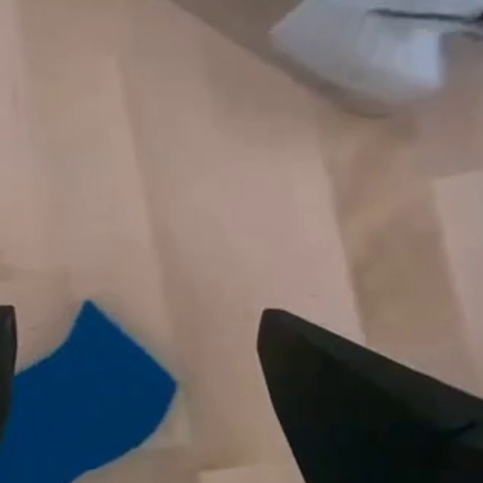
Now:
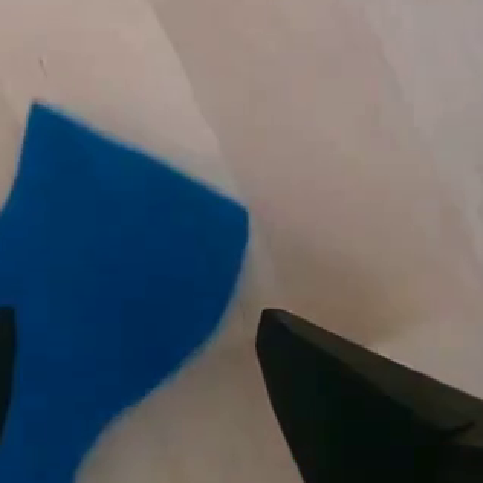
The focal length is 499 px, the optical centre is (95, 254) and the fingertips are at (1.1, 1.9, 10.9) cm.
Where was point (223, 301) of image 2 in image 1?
[155, 426]
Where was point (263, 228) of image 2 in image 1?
[185, 394]
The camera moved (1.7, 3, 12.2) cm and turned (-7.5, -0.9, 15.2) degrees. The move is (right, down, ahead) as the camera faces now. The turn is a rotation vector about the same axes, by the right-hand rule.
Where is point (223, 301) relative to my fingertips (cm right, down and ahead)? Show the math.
In image 1: (155, 426)
Lens distortion: small, but the parallax is too slight for a reliable depth
Depth ≈ 13.2 cm
Right of the camera = (x - centre x) · depth / focal length = (223 - 95) · 13.2 / 499 = 3.4 cm
Down from the camera = (y - centre y) · depth / focal length = (301 - 254) · 13.2 / 499 = 1.2 cm
Offset = (right, down, depth) - fingertips = (3.4, 1.2, 13.2) - (1.1, 1.9, 10.9) = (2.3, -0.7, 2.3) cm
If I closed now, would that point be between the fingertips? no
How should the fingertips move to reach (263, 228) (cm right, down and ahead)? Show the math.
In image 1: (185, 394)
Lens distortion: small
Corrected for the turn = (185, 394) rotated by (7.5, 0.9, -15.2) degrees = (215, 298)
Disparity in y = 298 - 228 = 70 px
Pixels from centre = 298 - 254 = 44 px
Depth = (focal length · move down - pixels from centre · move ahead) / disparity = (499 · 3 - 44 · 12.2) / 70 = (1497 - 536.8) / 70 = 960.2 / 70 = 13.7 cm
Right of the camera = (x - centre x) · depth / focal length = (263 - 95) · 13.7 / 499 = 4.6 cm
Down from the camera = (y - centre y) · depth / focal length = (228 - 254) · 13.7 / 499 = -0.7 cm
Offset = (right, down, depth) - fingertips = (4.6, -0.7, 13.7) - (1.1, 1.9, 10.9) = (3.5, -2.6, 2.8) cm
If I closed now, would that point be between the fingertips? no
